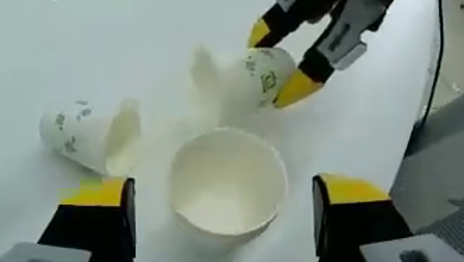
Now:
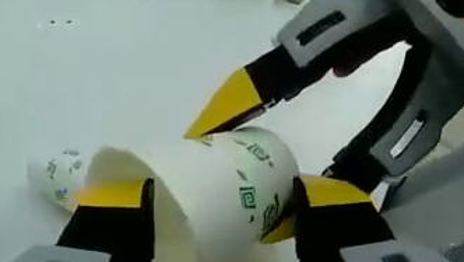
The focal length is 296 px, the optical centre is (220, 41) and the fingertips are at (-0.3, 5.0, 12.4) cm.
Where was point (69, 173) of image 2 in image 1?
[77, 120]
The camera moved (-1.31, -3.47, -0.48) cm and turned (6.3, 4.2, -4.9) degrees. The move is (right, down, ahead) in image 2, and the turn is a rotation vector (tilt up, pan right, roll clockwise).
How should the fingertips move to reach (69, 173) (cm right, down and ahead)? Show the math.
In image 1: (77, 120)
Lens distortion: too large to triangulate
Depth by eye ≈ 22.3 cm
Right of the camera ≈ -13.7 cm
Down from the camera ≈ 11.9 cm
Offset = (right, down, depth) - fingertips = (-13.7, 11.9, 22.3) - (-0.3, 5.0, 12.4) = (-13.4, 6.9, 9.9) cm
Between the fingers? no
